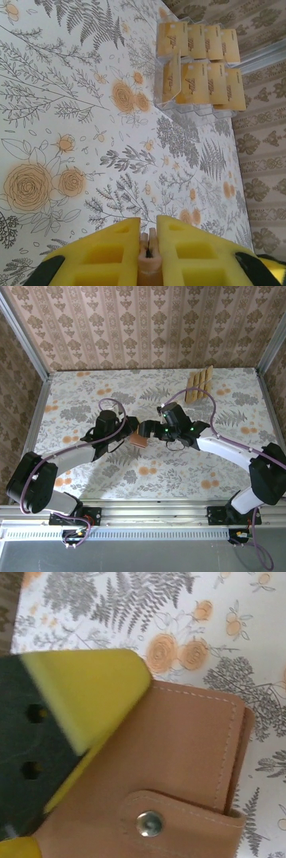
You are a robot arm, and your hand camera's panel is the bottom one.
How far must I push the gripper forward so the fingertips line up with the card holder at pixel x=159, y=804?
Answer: 0.019m
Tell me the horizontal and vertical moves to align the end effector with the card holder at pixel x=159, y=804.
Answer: 0.007m left, 0.002m up
